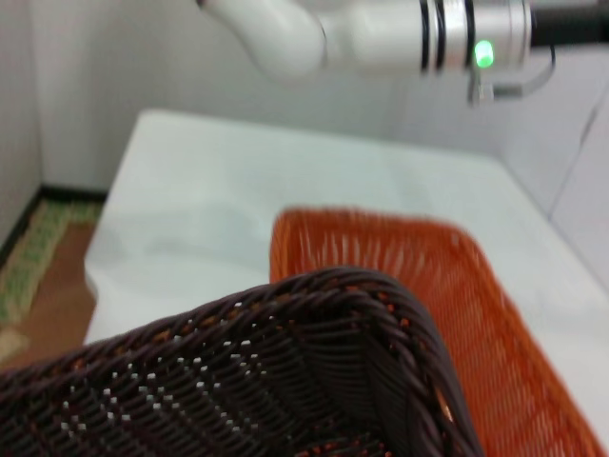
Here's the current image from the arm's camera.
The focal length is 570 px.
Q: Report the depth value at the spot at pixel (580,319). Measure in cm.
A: around 63.2 cm
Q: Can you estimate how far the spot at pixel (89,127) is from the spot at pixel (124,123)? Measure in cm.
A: around 8.8 cm
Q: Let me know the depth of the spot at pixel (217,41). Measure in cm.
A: around 114.4 cm
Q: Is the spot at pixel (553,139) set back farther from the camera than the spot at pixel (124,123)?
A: no
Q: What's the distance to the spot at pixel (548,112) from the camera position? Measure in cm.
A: around 88.4 cm
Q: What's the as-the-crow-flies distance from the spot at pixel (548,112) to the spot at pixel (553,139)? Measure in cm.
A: around 4.5 cm
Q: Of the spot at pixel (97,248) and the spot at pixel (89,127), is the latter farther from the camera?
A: yes
